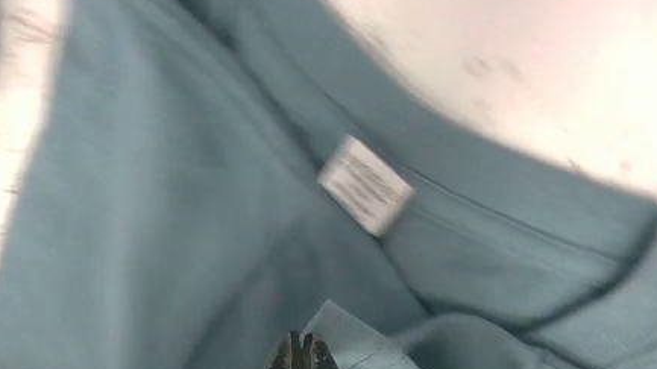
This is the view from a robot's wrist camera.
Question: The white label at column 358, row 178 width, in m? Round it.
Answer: 0.02 m or so.

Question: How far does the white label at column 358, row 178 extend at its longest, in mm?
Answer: Best guess, 27 mm.

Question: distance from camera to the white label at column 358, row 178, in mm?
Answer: Maybe 185 mm.

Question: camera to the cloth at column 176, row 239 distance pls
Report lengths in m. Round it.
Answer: Estimated at 0.23 m.

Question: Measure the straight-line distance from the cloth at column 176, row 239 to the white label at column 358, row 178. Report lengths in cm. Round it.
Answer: About 8 cm apart.

